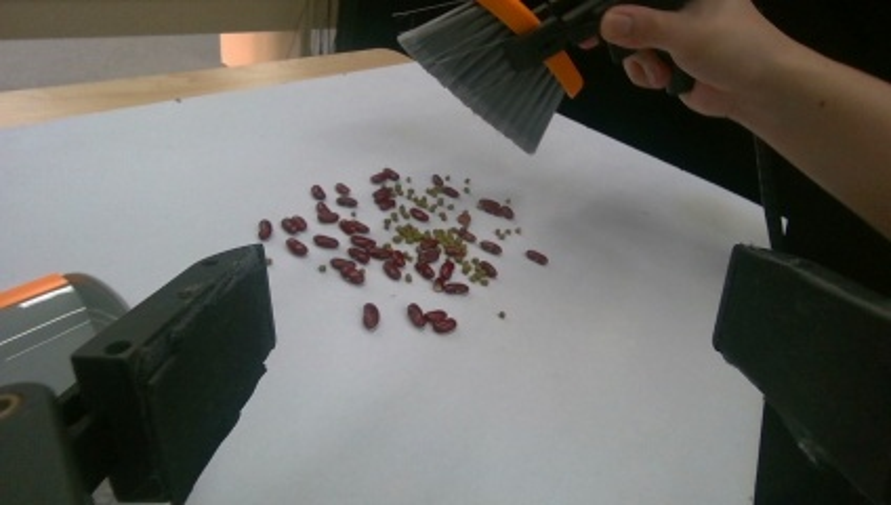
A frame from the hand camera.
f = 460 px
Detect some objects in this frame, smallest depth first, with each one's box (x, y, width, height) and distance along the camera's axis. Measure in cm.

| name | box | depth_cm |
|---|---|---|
| dark red kidney bean | [361, 303, 19, 27] | 25.5 |
| dark red kidney bean | [431, 318, 27, 17] | 26.2 |
| dark red kidney bean | [406, 303, 21, 25] | 26.4 |
| dark red kidney bean | [443, 282, 26, 13] | 28.9 |
| dark red kidney bean | [258, 219, 15, 21] | 29.0 |

